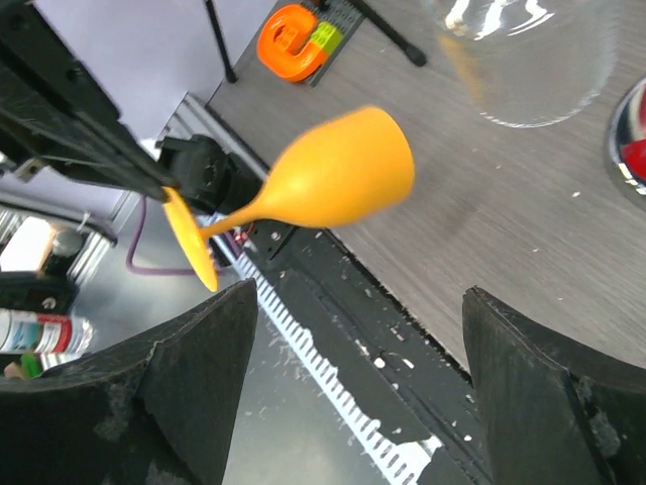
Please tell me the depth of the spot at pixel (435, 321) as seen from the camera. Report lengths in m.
It's 0.433 m away.
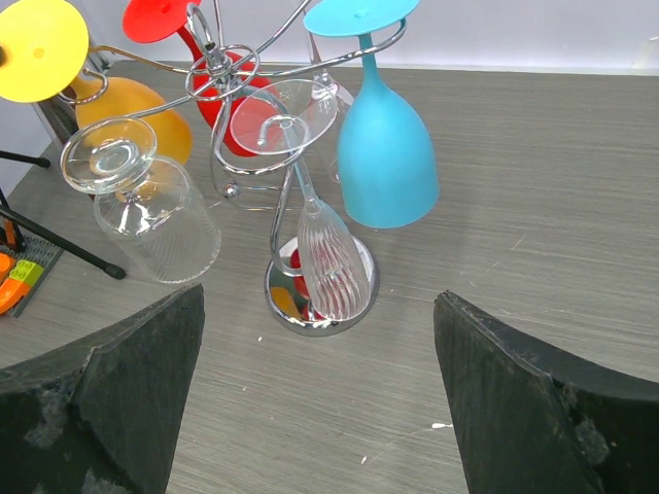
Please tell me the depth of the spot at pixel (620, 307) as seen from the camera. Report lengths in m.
It's 0.486 m away.
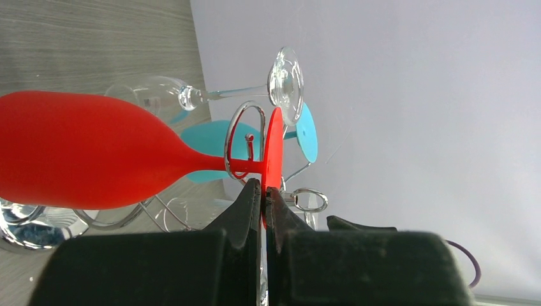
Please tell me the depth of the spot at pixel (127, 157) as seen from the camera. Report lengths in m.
It's 0.151 m away.
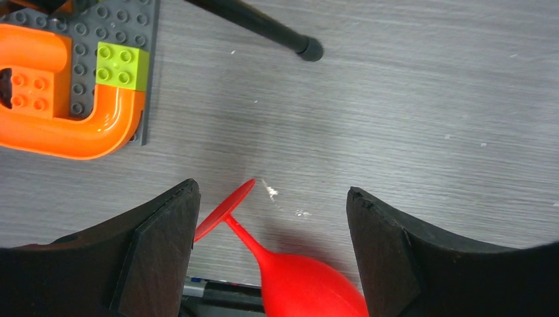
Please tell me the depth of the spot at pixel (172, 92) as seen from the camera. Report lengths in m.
It's 0.250 m away.
